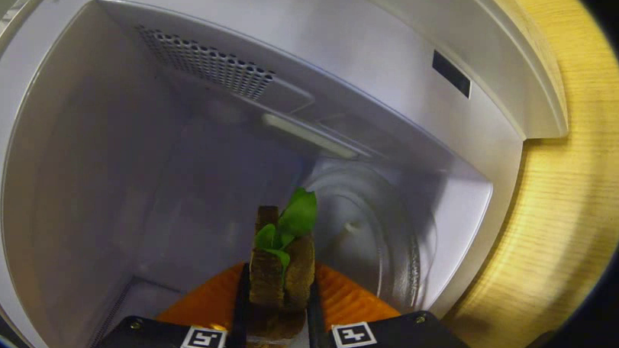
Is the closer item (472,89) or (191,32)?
(191,32)

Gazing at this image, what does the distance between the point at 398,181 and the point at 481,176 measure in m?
0.06

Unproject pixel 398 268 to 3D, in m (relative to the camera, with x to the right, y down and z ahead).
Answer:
(0.051, 0.060, 0.125)

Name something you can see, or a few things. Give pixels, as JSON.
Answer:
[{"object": "open white microwave", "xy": [99, 187]}]

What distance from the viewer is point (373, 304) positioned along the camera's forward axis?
9.0 centimetres

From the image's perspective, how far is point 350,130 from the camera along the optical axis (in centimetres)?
11.1

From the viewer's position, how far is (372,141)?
0.11 metres

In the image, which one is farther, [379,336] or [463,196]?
[463,196]

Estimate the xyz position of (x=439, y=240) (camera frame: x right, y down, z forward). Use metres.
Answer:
(0.067, 0.039, 0.112)

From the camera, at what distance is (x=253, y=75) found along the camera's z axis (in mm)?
82

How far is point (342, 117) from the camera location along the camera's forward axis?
0.315 ft

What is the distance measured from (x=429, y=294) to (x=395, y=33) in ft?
0.43

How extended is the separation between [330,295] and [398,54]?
11.0 centimetres

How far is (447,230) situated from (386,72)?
0.09 meters

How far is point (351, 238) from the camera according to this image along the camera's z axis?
164mm

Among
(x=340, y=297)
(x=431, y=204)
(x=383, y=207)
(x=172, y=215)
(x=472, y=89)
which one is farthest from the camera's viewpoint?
(x=172, y=215)

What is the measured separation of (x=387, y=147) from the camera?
113mm

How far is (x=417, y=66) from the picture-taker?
0.07 metres
